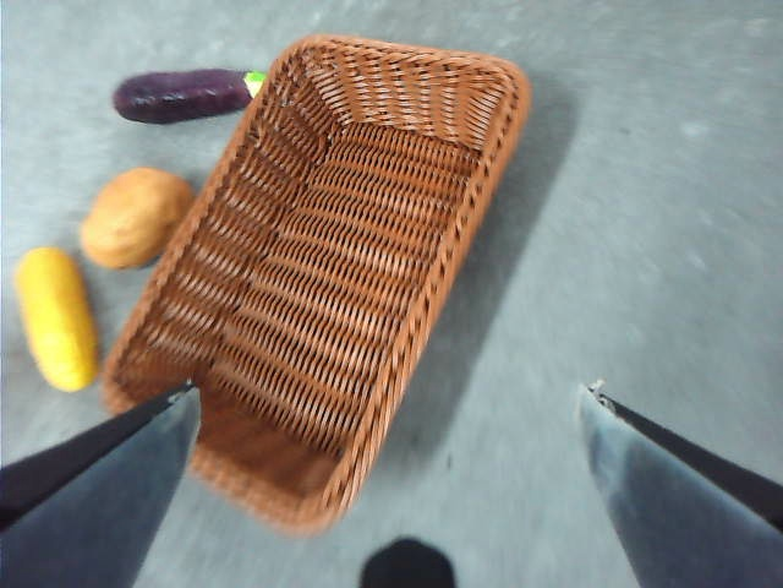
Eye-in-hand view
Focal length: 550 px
1. Poking the yellow corn cob so it moves toward the image's vertical centre line: left or right side?
Left.
2. Someone facing the camera is told to glance toward the yellow corn cob. With 12 o'clock straight ahead, should they glance nearer 9 o'clock or 3 o'clock?
3 o'clock.
3. If something struck the purple eggplant on its left as seen in the photo, would the purple eggplant move toward the middle or the edge of the frame?
The middle.
